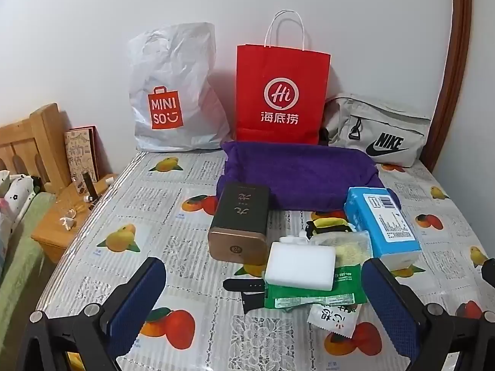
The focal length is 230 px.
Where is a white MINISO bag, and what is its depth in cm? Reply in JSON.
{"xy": [173, 92], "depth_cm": 45.3}
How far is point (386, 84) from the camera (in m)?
0.63
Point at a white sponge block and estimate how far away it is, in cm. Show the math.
Position in the image: (300, 263)
Edge pixels: (267, 261), (334, 269)
Apparent size = sqrt((334 - 267)^2 + (269 - 261)^2) = 67 px
Real size ≈ 7.9 cm
Distance from the camera = focal length * real size / apparent size = 230 * 7.9 / 67 = 27.1 cm
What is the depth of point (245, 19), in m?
0.52
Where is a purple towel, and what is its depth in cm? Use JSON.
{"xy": [298, 176], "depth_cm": 52.6}
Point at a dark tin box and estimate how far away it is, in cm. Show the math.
Position in the image: (241, 221)
Edge pixels: (212, 220), (267, 226)
Apparent size = sqrt((267 - 212)^2 + (226 - 220)^2) = 55 px
Real size ≈ 7.7 cm
Distance from the camera = focal length * real size / apparent size = 230 * 7.7 / 55 = 32.2 cm
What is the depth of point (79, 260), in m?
0.29
